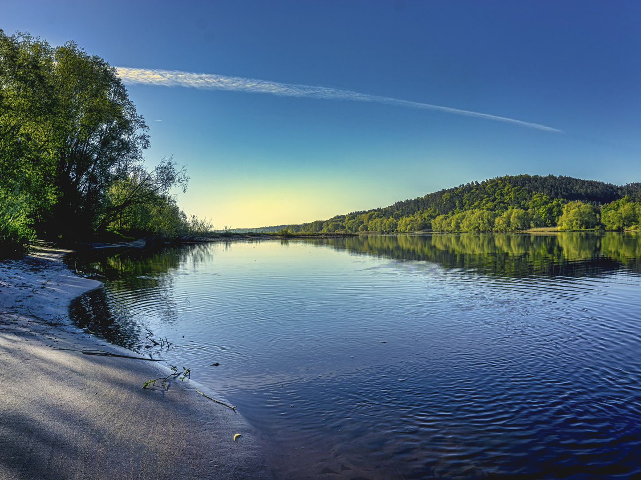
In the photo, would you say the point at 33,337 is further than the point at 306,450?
Yes

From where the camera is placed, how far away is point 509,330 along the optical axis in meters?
13.7

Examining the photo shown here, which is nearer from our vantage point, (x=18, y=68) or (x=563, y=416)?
(x=563, y=416)

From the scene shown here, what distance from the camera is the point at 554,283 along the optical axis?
2435 centimetres

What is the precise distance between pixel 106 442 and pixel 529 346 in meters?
11.9

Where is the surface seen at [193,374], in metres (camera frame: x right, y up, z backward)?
(-3.36, -3.59, -9.59)

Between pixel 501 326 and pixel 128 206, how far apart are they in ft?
183

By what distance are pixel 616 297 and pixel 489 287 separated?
6248 millimetres

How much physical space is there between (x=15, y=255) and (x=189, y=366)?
21918 millimetres

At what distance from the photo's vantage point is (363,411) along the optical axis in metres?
7.64

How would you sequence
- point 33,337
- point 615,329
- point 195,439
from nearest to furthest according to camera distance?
point 195,439
point 33,337
point 615,329

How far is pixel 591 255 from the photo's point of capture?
4479 cm

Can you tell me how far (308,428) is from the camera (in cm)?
698

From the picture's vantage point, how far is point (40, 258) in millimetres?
27343

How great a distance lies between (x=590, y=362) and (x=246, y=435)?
32.3 feet

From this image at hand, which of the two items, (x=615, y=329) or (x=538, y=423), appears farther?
(x=615, y=329)

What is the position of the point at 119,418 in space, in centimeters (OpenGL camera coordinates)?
(-350, -312, -629)

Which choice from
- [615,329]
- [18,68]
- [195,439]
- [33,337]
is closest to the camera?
[195,439]

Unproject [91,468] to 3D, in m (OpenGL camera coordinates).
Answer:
(-3.14, -3.15, -4.95)

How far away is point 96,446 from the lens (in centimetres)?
543

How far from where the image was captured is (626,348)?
38.3ft

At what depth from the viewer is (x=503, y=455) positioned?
244 inches

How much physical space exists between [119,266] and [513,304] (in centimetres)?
3299
